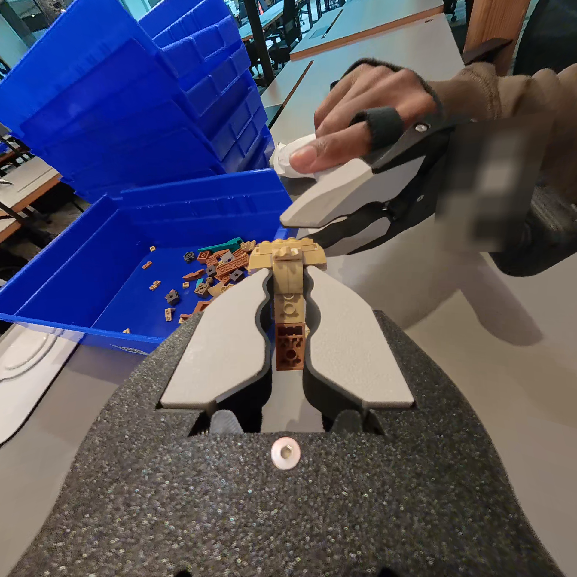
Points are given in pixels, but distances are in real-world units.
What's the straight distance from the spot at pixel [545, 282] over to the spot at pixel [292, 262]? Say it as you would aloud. Twenty-five centimetres
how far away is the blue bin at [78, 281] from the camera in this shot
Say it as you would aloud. Thirty-three centimetres
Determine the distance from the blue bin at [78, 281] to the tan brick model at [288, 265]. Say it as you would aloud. Thirty-five centimetres
